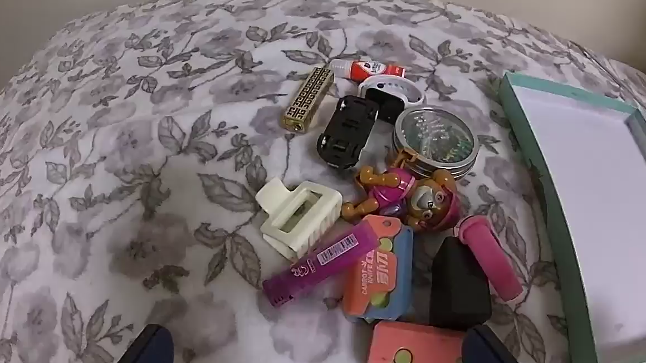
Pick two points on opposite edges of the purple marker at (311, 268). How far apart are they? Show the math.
Physical size ~ 7.8 cm
Endpoints: (266, 295), (374, 233)
Apparent size = sqrt((374 - 266)**2 + (295 - 233)**2) = 125 px
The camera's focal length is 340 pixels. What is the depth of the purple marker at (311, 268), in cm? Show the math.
Distance from the camera = focal length * physical size / apparent size = 340 * 7.8 / 125 = 21.2 cm
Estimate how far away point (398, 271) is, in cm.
20.7
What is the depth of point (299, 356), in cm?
20.3
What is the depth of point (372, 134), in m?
0.29
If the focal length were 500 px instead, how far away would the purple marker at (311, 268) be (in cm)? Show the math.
Distance from the camera = focal length * physical size / apparent size = 500 * 7.8 / 125 = 31.2 cm
